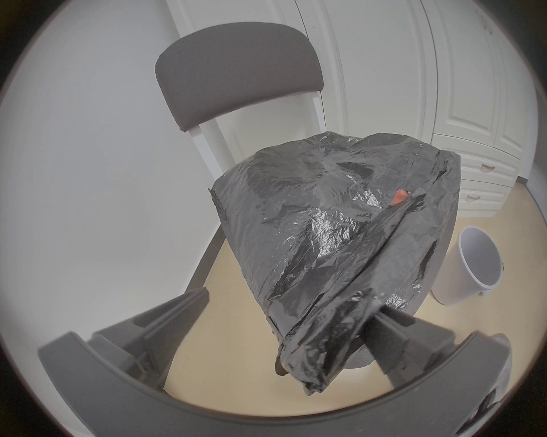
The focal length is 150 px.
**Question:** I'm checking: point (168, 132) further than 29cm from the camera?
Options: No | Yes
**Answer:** Yes

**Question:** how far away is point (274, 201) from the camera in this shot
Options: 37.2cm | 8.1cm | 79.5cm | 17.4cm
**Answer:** 17.4cm

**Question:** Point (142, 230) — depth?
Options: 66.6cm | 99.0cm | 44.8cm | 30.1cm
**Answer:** 44.8cm

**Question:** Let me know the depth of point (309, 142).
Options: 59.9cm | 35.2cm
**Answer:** 35.2cm

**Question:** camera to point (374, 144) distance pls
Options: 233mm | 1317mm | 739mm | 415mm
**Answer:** 233mm

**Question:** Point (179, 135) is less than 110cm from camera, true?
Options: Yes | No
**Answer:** Yes

